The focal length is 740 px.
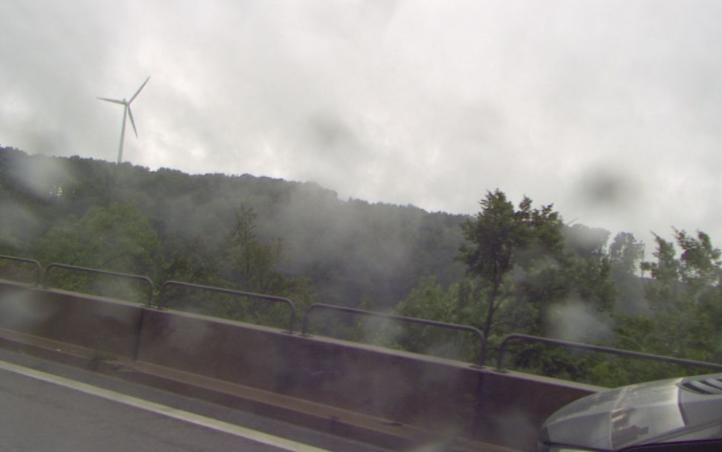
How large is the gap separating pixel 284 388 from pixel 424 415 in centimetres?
190

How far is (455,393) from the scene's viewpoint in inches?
297

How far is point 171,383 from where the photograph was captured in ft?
28.9

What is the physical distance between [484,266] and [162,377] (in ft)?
27.9

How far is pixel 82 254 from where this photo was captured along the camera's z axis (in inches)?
1191

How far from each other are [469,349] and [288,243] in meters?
6.83

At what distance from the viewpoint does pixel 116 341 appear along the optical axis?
10.2 metres

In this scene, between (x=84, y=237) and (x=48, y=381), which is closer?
(x=48, y=381)

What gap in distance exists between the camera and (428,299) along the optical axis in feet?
63.8

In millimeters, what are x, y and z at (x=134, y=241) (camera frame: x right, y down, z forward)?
(-9499, 661, 30973)

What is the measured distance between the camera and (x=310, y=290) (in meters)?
25.1

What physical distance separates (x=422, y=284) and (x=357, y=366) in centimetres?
1156

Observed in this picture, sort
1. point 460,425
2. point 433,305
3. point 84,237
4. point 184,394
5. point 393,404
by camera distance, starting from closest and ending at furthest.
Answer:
point 460,425
point 393,404
point 184,394
point 433,305
point 84,237

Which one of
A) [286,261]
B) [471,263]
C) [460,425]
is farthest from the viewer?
[286,261]

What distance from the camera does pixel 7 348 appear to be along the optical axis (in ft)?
34.0

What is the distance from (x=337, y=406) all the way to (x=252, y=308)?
15382 mm

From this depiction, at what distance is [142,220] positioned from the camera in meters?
32.7

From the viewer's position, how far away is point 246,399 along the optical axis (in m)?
8.18

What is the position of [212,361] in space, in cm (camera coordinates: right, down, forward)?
(-190, 166, 930)

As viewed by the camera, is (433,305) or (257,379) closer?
(257,379)

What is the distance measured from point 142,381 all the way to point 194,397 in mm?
909

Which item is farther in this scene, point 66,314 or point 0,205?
point 0,205

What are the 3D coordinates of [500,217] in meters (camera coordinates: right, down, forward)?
(2.79, -0.17, 14.81)
